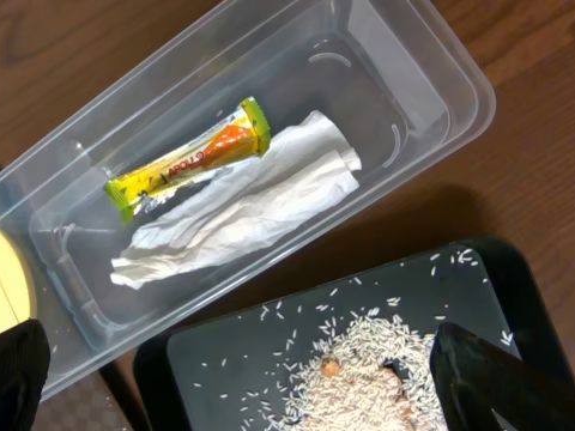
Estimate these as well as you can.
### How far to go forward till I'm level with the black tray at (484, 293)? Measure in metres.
0.151 m.

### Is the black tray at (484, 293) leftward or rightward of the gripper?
Looks like right.

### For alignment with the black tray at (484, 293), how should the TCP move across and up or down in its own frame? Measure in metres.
It's 0.173 m right and 0.091 m down.

